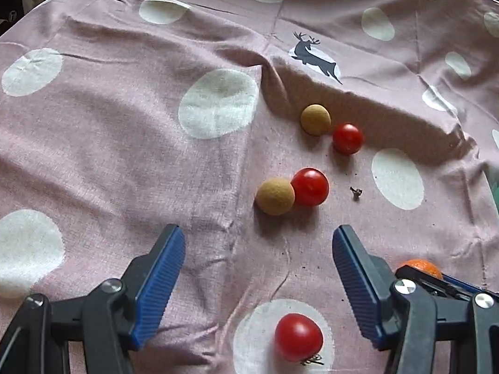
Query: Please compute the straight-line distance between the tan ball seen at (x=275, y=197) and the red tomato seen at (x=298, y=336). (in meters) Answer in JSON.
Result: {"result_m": 0.090}
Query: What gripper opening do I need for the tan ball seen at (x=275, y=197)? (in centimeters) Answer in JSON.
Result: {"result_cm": 2.7}
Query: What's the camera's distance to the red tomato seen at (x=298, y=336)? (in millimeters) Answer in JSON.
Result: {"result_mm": 129}
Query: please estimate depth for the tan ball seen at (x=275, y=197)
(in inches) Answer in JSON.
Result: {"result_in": 7.3}
